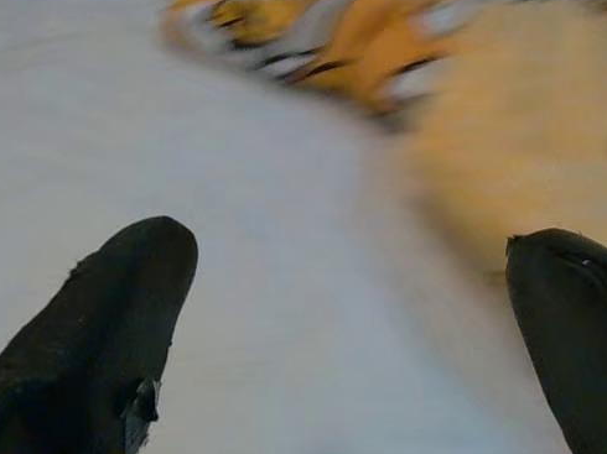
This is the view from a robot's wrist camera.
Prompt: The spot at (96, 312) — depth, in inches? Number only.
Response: 2.7

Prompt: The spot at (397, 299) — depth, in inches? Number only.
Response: 12.0

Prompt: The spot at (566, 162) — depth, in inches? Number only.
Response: 11.7

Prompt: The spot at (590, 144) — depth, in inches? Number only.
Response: 12.1

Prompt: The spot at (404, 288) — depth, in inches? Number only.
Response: 12.2

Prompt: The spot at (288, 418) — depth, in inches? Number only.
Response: 10.2

